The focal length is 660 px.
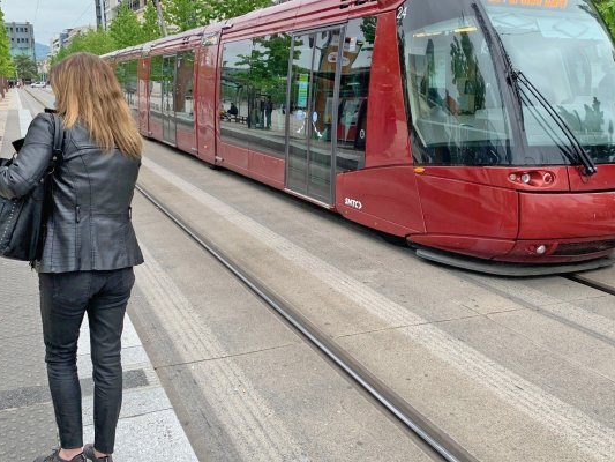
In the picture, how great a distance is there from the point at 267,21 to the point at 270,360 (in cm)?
763

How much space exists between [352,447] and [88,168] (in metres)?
1.86

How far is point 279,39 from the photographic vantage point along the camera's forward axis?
1004 cm

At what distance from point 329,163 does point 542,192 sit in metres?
3.33

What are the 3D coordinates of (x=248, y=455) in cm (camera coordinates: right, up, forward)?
(-29, -111, 325)

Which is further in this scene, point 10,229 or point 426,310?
point 426,310

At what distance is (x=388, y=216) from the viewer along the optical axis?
7159 mm

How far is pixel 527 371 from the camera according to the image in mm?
4179

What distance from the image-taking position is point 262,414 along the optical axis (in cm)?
367

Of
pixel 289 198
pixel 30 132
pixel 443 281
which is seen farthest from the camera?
pixel 289 198

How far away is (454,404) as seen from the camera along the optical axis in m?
3.75

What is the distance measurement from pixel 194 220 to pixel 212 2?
61.4 ft

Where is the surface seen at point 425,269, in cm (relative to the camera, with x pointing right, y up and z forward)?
(117, -38, 653)

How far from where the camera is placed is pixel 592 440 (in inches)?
132

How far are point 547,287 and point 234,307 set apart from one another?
9.31 feet

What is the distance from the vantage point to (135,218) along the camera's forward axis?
9.06 meters

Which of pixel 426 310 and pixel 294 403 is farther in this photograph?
pixel 426 310

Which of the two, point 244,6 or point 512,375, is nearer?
point 512,375

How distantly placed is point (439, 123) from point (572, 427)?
3544 mm

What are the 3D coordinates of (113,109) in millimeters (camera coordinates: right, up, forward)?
(-801, 503, 2737)

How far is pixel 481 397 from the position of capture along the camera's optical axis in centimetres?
383

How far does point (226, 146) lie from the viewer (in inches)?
502

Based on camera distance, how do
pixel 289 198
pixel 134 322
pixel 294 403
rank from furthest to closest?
pixel 289 198 > pixel 134 322 > pixel 294 403
